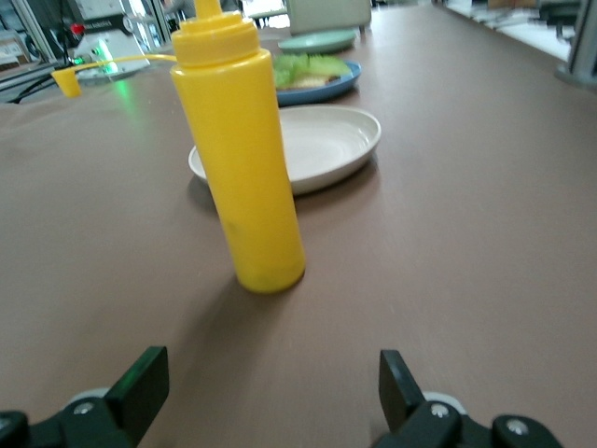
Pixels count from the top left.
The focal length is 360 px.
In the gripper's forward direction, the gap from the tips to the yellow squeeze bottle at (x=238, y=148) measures 1.9 centimetres.
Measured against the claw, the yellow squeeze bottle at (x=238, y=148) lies left.
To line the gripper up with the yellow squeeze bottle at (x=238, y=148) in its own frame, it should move 1.9 centimetres left and 9.5 centimetres up.
